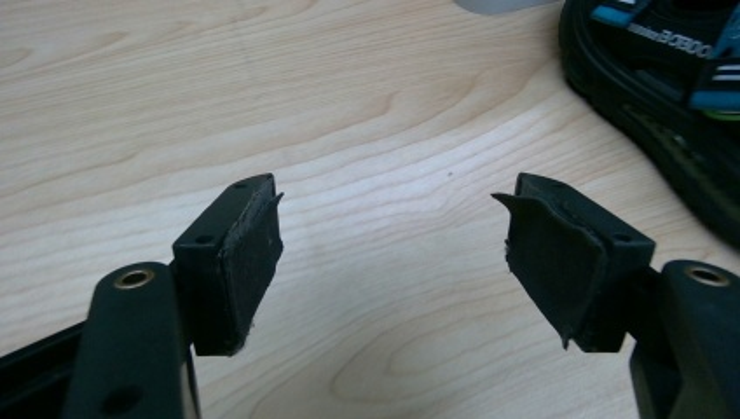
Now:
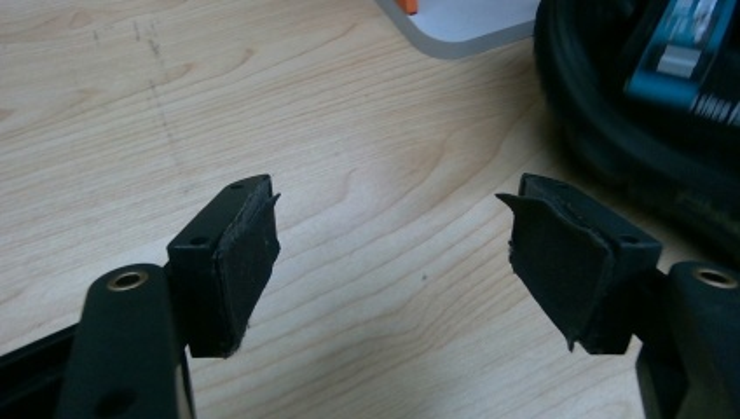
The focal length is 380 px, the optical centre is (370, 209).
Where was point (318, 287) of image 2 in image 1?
[361, 173]
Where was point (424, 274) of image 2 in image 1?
[451, 172]
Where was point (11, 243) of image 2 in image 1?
[126, 123]
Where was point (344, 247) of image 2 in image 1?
[385, 147]
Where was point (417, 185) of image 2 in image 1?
[450, 107]
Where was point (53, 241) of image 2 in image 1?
[156, 124]
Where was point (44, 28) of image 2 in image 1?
out of view
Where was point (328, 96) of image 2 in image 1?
[378, 37]
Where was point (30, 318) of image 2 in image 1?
[140, 174]
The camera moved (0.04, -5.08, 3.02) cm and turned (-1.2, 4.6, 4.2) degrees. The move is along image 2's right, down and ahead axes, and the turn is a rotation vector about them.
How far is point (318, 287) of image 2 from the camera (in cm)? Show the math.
Same point in image 1: (361, 173)
Lens distortion: small
Corrected for the turn = (361, 173) rotated by (1.2, -4.6, -4.2) degrees = (327, 167)
Shift in y = 167 - 287 = -120 px
Pixels from centre = 167 - 209 = -42 px
Depth = (focal length * move down - pixels from centre * move ahead) / shift = (380 * (-5.08) - (-42) * 3.02) / (-120) = (-1930.4 - (-126.84)) / (-120) = -1803.56 / (-120) = 15.0 cm
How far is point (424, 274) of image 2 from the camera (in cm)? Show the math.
Same point in image 1: (451, 172)
Lens distortion: small
Corrected for the turn = (451, 172) rotated by (1.2, -4.6, -4.2) degrees = (417, 160)
Shift in y = 160 - 274 = -114 px
Pixels from centre = 160 - 209 = -49 px
Depth = (focal length * move down - pixels from centre * move ahead) / shift = (380 * (-5.08) - (-49) * 3.02) / (-114) = (-1930.4 - (-147.98)) / (-114) = -1782.42 / (-114) = 15.6 cm
